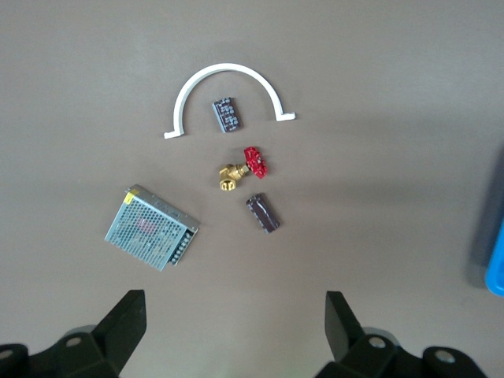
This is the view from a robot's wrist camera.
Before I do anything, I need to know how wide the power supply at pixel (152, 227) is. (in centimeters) 12.6 centimeters.
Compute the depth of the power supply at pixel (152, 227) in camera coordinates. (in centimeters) 49.8 centimeters.
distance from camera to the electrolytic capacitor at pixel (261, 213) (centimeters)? 49.1 centimeters.
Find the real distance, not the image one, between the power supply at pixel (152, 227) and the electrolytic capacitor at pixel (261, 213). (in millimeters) 180 millimeters.
